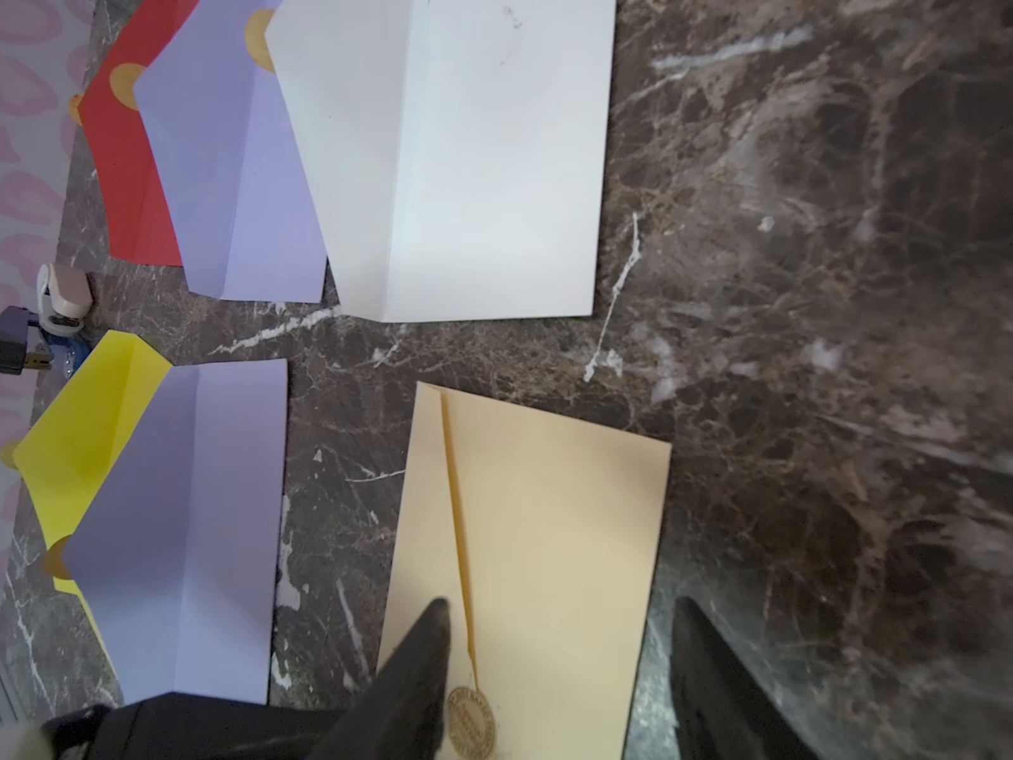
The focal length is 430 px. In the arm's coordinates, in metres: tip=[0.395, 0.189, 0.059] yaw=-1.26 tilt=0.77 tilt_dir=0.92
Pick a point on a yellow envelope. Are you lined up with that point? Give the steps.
Yellow envelope: at (530, 518)
Spot straight below the gripper: (629, 573)
Gap right in the image ≈ -0.036 m
Gap up in the image ≈ 0.013 m
Image right, in the arm's axes = (cos(yaw), sin(yaw)) = (cos(-1.26), sin(-1.26)) = (0.306, -0.952)
Image up, in the arm's axes = (-sin(yaw), cos(yaw)) = (0.952, 0.306)
Move = gap right × image right + gap up × image up = -0.036 × (0.306, -0.952) + 0.013 × (0.952, 0.306) = (0.001, 0.038) m
Target = tip + move = (0.395, 0.189) + (0.001, 0.038) = (0.396, 0.227) m
Distance to move = √(0.001² + 0.038²) = 0.038 m
Lined up (within 0.02 m)? 0.038 ≥ 0.02, so no
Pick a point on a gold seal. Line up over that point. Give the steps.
Gold seal: at (471, 719)
Spot straight below the gripper: (629, 573)
Gap right in the image ≈ -0.063 m
Gap up in the image ≈ -0.058 m
Image right, in the arm's axes = (cos(yaw), sin(yaw)) = (cos(-1.26), sin(-1.26)) = (0.306, -0.952)
Image up, in the arm's axes = (-sin(yaw), cos(yaw)) = (0.952, 0.306)
Move = gap right × image right + gap up × image up = -0.063 × (0.306, -0.952) + (-0.058) × (0.952, 0.306) = (-0.074, 0.042) m
Target = tip + move = (0.395, 0.189) + (-0.074, 0.042) = (0.321, 0.231) m
Distance to move = √((-0.074)² + 0.042²) = 0.085 m
Lined up to begin with (within 0.02 m)? 0.085 ≥ 0.02, so no
